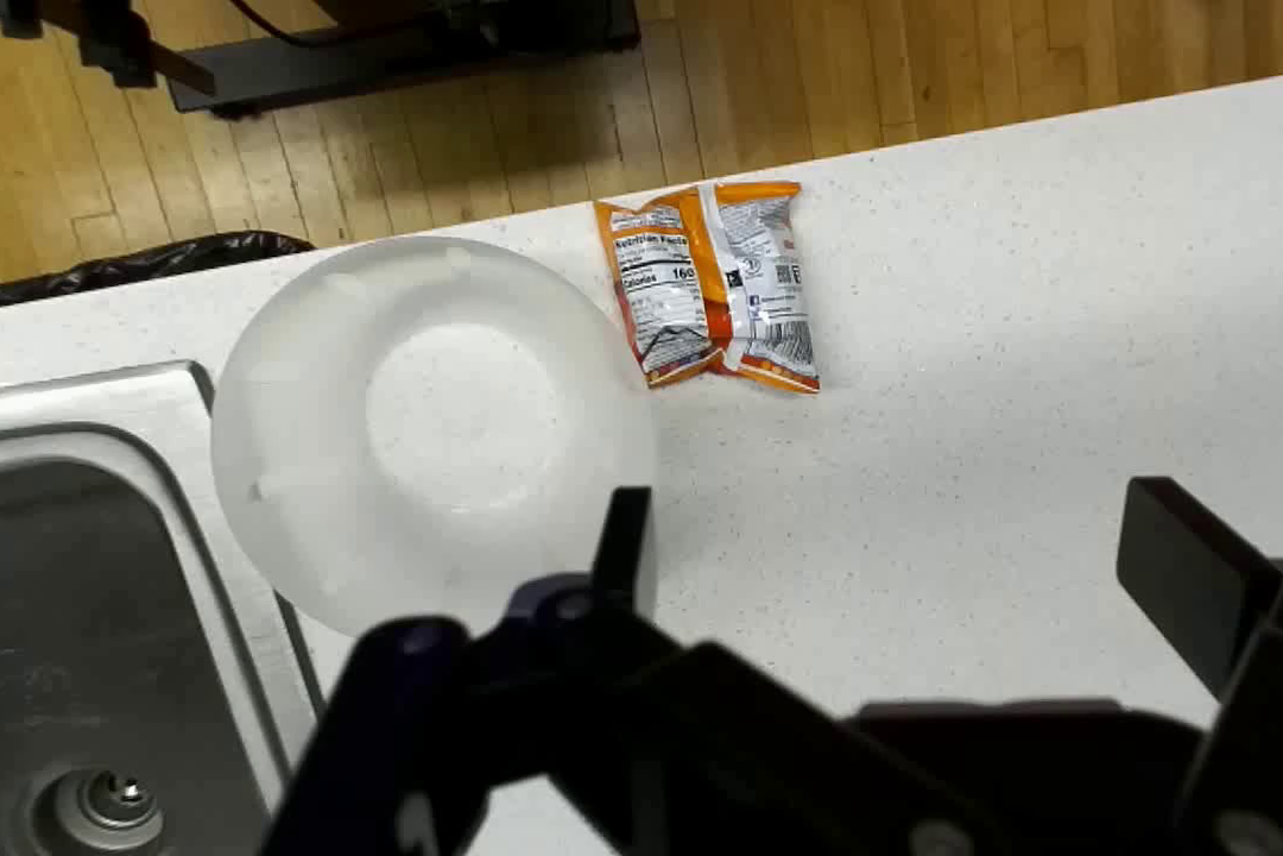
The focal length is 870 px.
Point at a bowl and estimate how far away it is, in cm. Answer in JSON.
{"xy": [303, 464], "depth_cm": 46.0}
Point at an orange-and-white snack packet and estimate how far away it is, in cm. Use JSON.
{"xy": [719, 284], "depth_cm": 45.5}
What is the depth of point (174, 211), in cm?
119.0
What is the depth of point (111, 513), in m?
0.486
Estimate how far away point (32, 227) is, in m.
1.169
